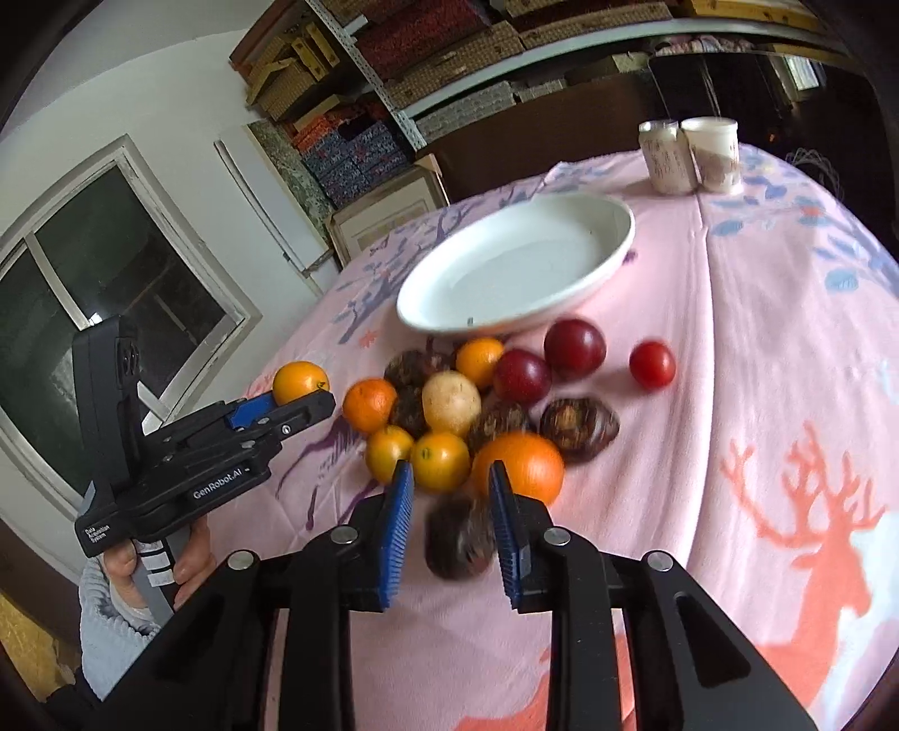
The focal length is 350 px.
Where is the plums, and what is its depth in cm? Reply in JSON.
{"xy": [573, 344], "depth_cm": 19.9}
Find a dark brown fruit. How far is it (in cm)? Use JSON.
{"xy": [460, 536], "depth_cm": 14.5}
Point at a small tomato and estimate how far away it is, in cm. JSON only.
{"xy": [651, 364], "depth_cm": 16.8}
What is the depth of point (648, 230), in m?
0.286
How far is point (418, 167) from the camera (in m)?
1.119
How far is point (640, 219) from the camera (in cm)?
30.6
